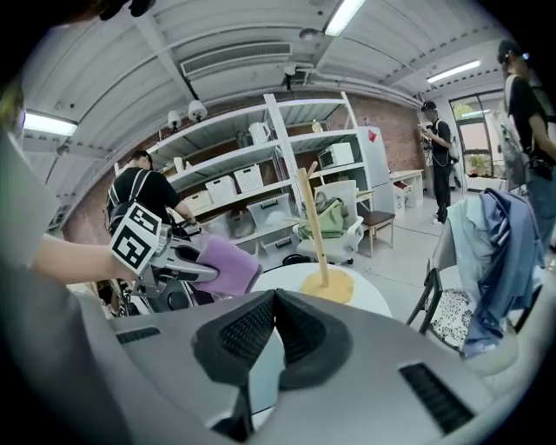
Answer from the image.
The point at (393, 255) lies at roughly 1.15 metres from the camera.
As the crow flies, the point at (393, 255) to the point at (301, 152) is 1.82 metres.
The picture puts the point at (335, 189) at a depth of 1.18 metres.
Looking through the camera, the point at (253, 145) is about 1.25 metres away.
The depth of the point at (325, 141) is 1.49 metres.
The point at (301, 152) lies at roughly 1.78 metres from the camera.
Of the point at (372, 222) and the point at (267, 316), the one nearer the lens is the point at (267, 316).
